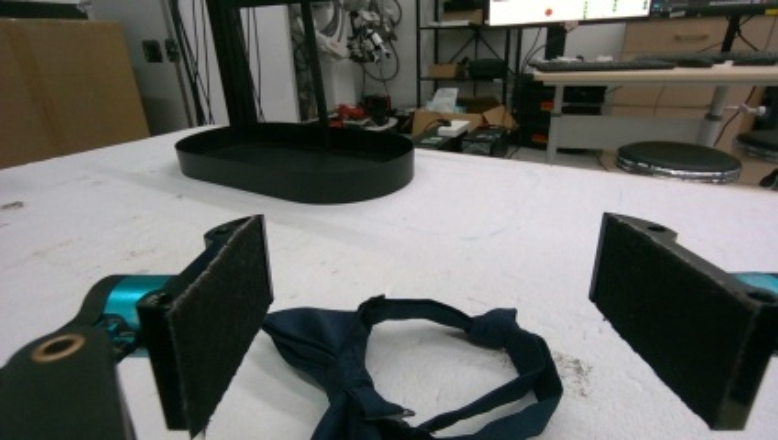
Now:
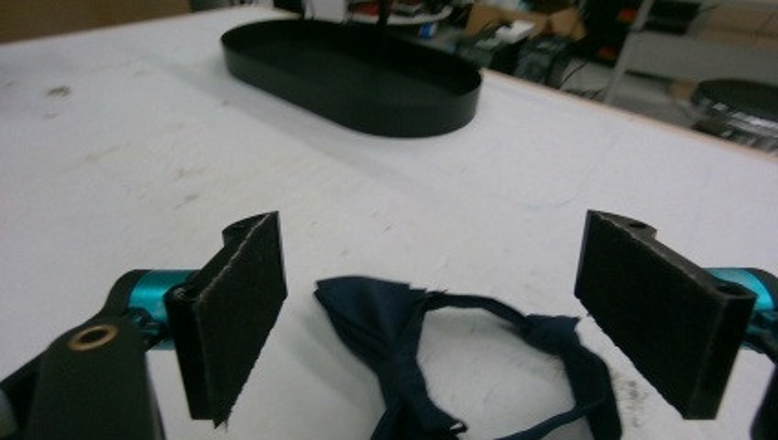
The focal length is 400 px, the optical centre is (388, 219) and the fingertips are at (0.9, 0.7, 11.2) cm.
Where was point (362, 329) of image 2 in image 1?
[306, 343]
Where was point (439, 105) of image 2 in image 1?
[379, 167]
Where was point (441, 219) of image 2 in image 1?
[385, 257]
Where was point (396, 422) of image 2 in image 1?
[339, 415]
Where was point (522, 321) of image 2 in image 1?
[463, 320]
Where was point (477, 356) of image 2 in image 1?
[427, 362]
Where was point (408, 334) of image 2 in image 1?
[352, 340]
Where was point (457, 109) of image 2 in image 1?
[396, 171]
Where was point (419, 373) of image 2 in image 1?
[363, 371]
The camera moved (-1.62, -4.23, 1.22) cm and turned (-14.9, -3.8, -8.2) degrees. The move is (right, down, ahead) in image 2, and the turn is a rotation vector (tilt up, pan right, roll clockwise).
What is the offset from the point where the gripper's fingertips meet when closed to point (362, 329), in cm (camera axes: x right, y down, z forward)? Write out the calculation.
In image 1: (306, 343)
Lens distortion: small
Corrected for the turn = (306, 343) rotated by (14.9, 3.8, 8.2) degrees = (327, 224)
Shift in y = 224 - 329 = -105 px
Pixels from centre = 224 - 219 = 5 px
Depth = (focal length × move down - pixels from centre × move ahead) / shift = (400 × (-4.23) - 5 × 1.22) / (-105) = (-1692 - 6.1) / (-105) = -1698.1 / (-105) = 16.2 cm
Right of the camera = (x - centre x) × depth / focal length = (362 - 388) × 16.2 / 400 = -1.1 cm
Down from the camera = (y - centre y) × depth / focal length = (329 - 219) × 16.2 / 400 = 4.5 cm
Offset = (right, down, depth) - fingertips = (-1.1, 4.5, 16.2) - (0.9, 0.7, 11.2) = (-2.0, 3.8, 5.0) cm
Between the fingers? no
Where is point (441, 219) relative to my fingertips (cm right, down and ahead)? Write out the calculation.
In image 1: (385, 257)
Lens distortion: small
Corrected for the turn = (385, 257) rotated by (14.9, 3.8, 8.2) degrees = (414, 154)
Shift in y = 154 - 219 = -65 px
Pixels from centre = 154 - 219 = -65 px
Depth = (focal length × move down - pixels from centre × move ahead) / shift = (400 × (-4.23) - (-65) × 1.22) / (-65) = (-1692 - (-79.3)) / (-65) = -1612.7 / (-65) = 24.8 cm
Right of the camera = (x - centre x) × depth / focal length = (441 - 388) × 24.8 / 400 = 3.3 cm
Down from the camera = (y - centre y) × depth / focal length = (219 - 219) × 24.8 / 400 = 0.0 cm
Offset = (right, down, depth) - fingertips = (3.3, 0.0, 24.8) - (0.9, 0.7, 11.2) = (2.4, -0.7, 13.6) cm
Between the fingers? no
